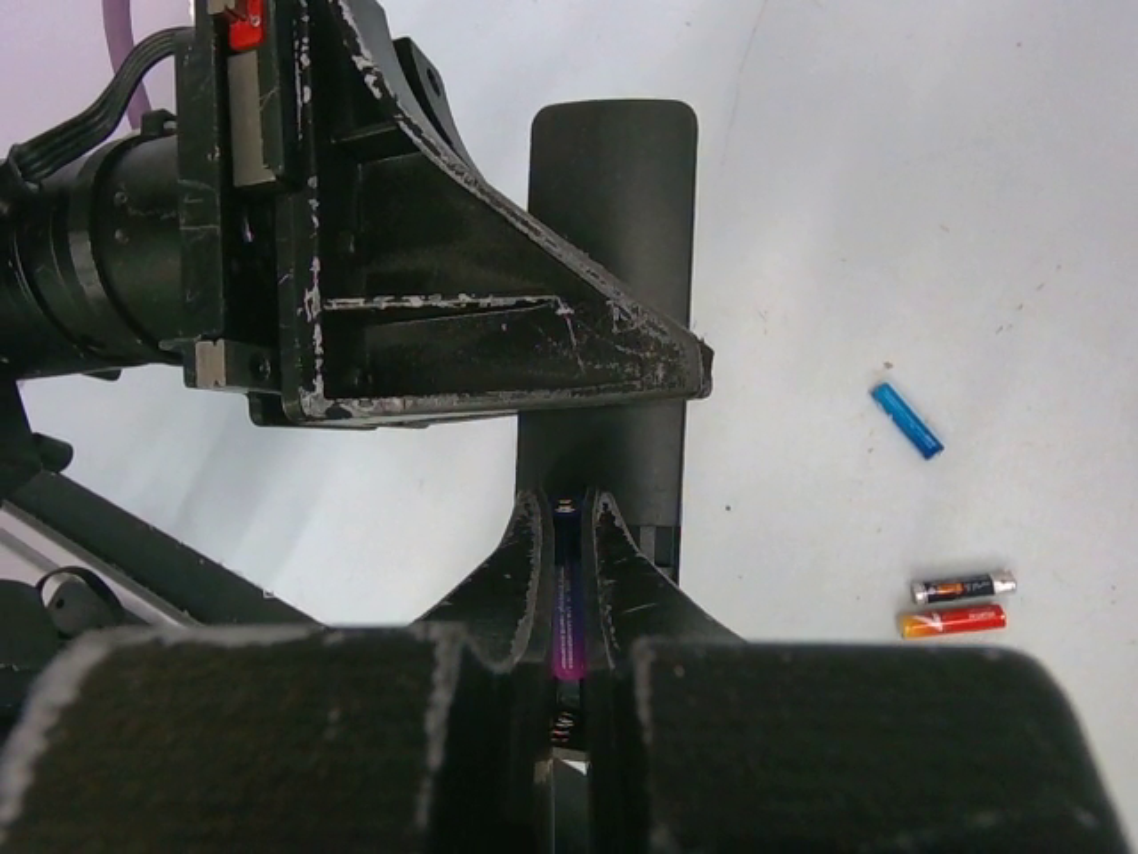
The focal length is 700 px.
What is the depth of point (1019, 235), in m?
0.362
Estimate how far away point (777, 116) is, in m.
0.427
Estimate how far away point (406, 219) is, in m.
0.155
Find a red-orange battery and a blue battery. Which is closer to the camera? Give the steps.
Red-orange battery: pixel (978, 618), depth ≈ 30.3 cm
Blue battery: pixel (891, 401), depth ≈ 34.5 cm
Compare the depths: 30.3 < 34.5
Answer: red-orange battery
